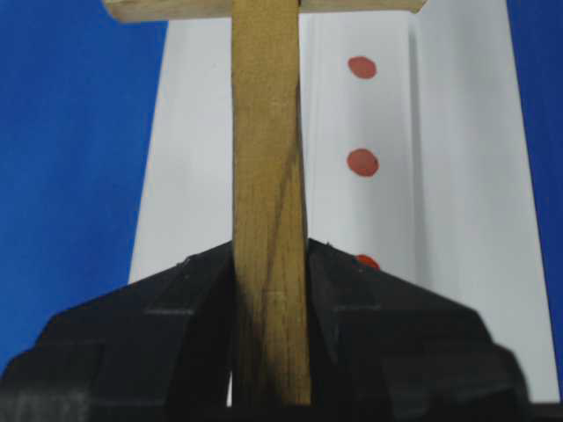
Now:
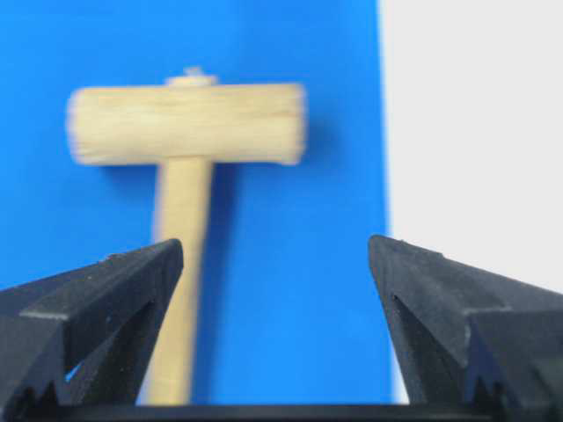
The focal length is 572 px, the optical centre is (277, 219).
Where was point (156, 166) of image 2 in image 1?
out of view
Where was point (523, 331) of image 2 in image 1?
on the gripper
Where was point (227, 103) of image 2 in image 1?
out of view
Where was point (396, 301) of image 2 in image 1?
on the gripper
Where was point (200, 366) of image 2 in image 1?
out of view
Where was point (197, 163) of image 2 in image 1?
out of view
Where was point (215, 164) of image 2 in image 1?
out of view
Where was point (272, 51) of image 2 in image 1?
out of view
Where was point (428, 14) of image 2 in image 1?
out of view
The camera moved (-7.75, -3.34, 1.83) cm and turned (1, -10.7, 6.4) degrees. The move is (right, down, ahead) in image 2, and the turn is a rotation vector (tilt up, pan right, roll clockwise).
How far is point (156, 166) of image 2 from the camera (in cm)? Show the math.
Match in image 1: out of view, so can't triangulate
Estimated depth ≈ 31.8 cm
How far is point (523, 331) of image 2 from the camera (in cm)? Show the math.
Match in image 1: it moves with the camera, so can't triangulate
Estimated depth ≈ 8.3 cm
